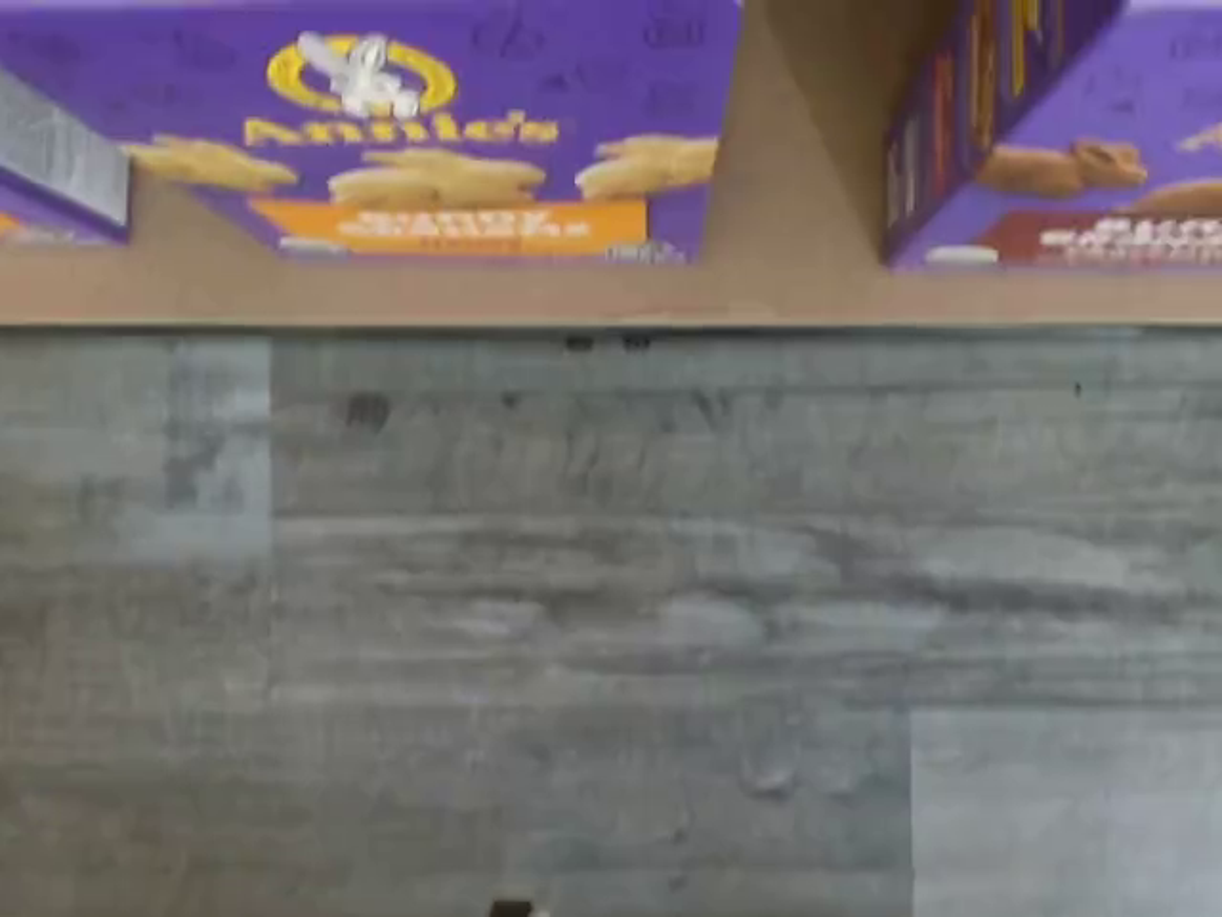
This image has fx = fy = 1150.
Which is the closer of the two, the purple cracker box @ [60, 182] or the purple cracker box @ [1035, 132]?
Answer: the purple cracker box @ [1035, 132]
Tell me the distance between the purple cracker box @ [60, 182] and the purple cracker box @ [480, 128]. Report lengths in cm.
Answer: 16.7 cm
